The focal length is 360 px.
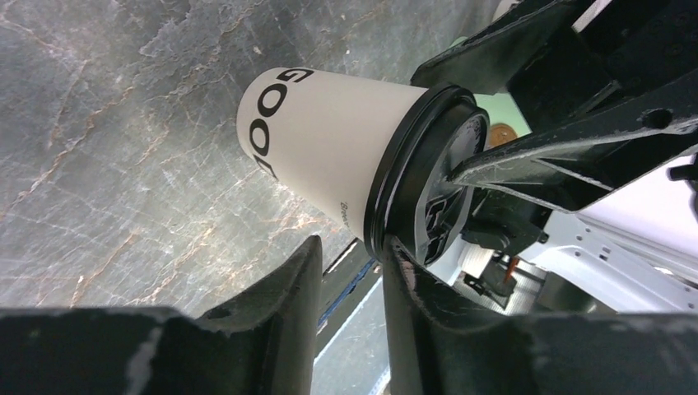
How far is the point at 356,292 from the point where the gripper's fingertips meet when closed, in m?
0.299

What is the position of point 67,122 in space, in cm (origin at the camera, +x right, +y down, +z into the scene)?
(-11.1, -2.9, 13.6)

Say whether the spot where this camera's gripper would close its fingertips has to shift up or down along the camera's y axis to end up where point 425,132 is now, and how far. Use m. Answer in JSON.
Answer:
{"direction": "up", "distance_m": 0.044}

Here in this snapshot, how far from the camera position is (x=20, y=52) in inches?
4.67

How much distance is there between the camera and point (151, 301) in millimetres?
201

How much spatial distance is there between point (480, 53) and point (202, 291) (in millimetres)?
219

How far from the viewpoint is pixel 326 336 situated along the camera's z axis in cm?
41.0

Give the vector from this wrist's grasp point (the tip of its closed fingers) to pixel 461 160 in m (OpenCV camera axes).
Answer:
(0.051, -0.036, 0.015)

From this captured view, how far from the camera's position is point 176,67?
16.1 centimetres

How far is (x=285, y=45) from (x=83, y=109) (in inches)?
4.25

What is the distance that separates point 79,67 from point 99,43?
0.012 meters

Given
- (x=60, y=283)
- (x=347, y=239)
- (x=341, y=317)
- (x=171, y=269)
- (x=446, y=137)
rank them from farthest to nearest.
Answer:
(x=341, y=317) > (x=347, y=239) > (x=171, y=269) > (x=60, y=283) > (x=446, y=137)

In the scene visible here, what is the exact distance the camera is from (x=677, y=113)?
5.24 inches

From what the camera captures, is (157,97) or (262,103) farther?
(262,103)

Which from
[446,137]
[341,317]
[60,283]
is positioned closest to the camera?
[446,137]

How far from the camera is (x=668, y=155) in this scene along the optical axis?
15.2cm

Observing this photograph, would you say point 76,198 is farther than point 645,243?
No

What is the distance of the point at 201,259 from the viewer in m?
0.219

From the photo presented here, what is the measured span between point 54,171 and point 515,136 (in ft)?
1.153

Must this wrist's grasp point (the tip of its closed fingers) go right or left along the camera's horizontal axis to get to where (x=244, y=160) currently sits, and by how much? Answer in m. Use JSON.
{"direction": "left", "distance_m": 0.065}

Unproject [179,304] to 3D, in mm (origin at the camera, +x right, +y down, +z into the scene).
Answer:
(-109, 65, 218)

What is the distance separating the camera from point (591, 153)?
0.166 m

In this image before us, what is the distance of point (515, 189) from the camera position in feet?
0.587

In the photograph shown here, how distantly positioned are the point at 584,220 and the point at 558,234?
1.355 ft

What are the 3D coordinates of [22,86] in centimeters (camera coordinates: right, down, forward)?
(-11.5, -3.9, 12.2)

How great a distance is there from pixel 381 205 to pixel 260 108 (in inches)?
3.53
